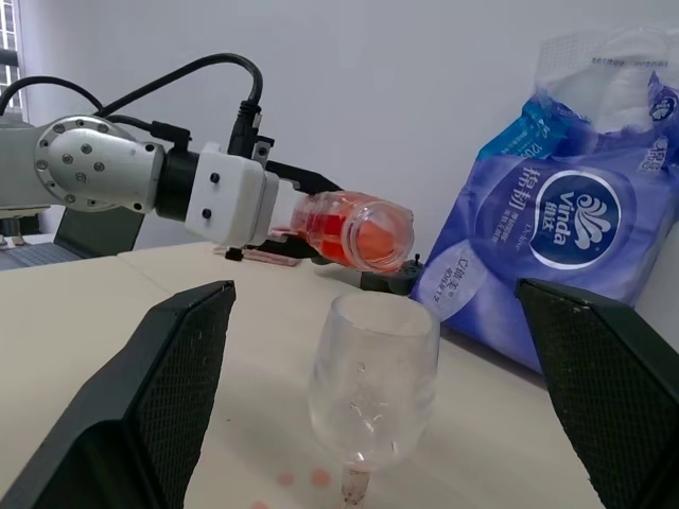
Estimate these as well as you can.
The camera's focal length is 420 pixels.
Query: Estimate how far from the lens the spot at pixel 57,434 is. Answer in cm. Round it.
Result: About 6 cm from the camera.
Query: Report the depth value at the drink at pixel 337,228. Answer in cm. Round it.
Result: Looks like 26 cm.
Query: Checking: how far is the drink at pixel 337,228 from the spot at pixel 191,192? Answer in cm. Round it.
Result: About 10 cm, straight-line.
Query: Which has the lower depth value, the spot at pixel 422,275 or the spot at pixel 191,192?
Result: The spot at pixel 191,192, by the look of it.
Query: What distance separates the spot at pixel 612,153 from the camera? Answer in cm. Round it.
Result: The spot at pixel 612,153 sits about 57 cm away.
